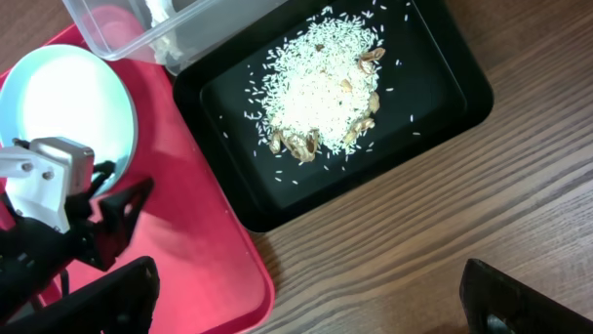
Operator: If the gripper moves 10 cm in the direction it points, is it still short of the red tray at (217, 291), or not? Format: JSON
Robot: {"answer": true}
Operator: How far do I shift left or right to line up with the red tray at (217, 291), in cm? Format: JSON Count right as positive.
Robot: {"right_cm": -11.1}
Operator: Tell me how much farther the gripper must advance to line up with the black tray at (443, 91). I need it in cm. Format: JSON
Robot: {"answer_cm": 24.6}
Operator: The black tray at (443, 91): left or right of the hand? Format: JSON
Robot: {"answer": "right"}
